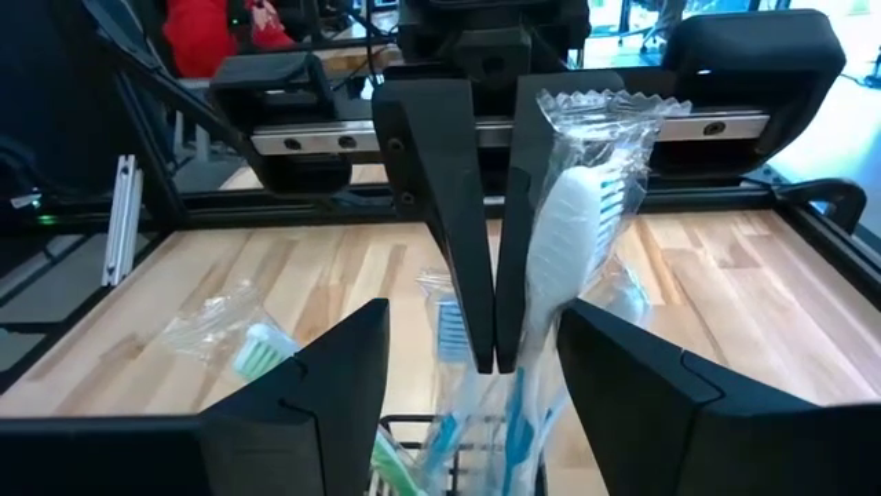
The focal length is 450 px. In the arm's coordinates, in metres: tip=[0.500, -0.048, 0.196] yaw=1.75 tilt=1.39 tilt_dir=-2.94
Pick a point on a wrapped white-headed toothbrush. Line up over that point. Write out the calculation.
Wrapped white-headed toothbrush: pixel (576, 219)
Going straight down, the gripper lands at: (481, 331)
Offset right in the picture ≈ 0.022 m
Offset up in the picture ≈ -0.002 m
Picture right, in the arm's axes = (cos(yaw), sin(yaw)) = (cos(1.75), sin(1.75)) = (-0.178, 0.984)
Picture up, in the arm's axes = (-sin(yaw), cos(yaw)) = (-0.984, -0.178)
Move = offset right × picture right + offset up × picture up = 0.022 × (-0.178, 0.984) + (-0.002) × (-0.984, -0.178) = (-0.002, 0.022) m
New position = tip + move = (0.500, -0.048) + (-0.002, 0.022) = (0.498, -0.026) m
Length of the move = √((-0.002)² + 0.022²) = 0.022 m
Lined up already (within 0.02 m)? 0.022 ≥ 0.02, so no
